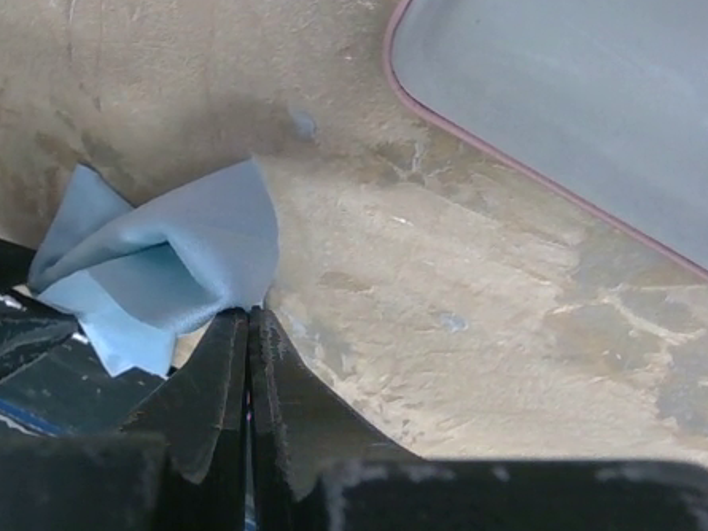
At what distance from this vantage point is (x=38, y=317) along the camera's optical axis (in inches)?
7.44

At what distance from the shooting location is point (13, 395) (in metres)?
0.263

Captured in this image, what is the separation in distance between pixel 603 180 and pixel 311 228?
0.240ft

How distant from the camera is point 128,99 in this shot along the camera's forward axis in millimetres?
176

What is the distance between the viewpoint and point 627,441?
213 mm

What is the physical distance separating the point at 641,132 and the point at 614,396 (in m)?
0.081

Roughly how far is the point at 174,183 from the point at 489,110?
87 millimetres

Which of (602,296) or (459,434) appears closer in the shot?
(602,296)

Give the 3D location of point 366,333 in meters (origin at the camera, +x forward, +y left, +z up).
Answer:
(0.209, -0.003, -0.020)

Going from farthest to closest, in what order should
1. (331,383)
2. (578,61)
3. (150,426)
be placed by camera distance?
(331,383) > (578,61) > (150,426)

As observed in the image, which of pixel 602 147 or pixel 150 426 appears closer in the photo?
pixel 150 426

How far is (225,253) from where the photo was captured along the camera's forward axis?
145mm

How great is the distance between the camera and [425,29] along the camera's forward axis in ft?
0.496

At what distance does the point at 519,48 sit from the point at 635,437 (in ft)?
0.401

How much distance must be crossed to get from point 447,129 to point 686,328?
0.080m

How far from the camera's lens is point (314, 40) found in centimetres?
15.8

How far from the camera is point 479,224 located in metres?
0.179

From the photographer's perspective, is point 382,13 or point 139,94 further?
point 139,94

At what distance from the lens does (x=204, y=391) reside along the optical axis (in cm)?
9.5

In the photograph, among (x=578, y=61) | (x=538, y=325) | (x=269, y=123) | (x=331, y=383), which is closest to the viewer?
(x=578, y=61)

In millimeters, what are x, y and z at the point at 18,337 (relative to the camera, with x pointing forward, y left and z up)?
(183, 94, -20)

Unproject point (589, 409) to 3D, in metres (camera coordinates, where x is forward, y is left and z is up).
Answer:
(0.209, -0.066, -0.041)

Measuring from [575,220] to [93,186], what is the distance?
0.421ft
